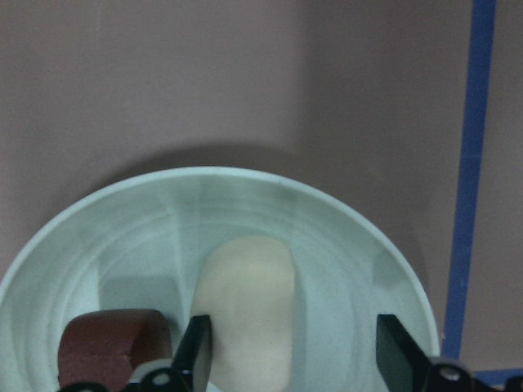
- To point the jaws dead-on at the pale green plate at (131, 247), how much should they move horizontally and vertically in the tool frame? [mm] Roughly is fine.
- Left by 72 millimetres and up by 34 millimetres.
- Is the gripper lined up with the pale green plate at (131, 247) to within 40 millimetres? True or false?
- False.
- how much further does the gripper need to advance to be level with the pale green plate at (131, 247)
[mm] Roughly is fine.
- Approximately 15 millimetres.
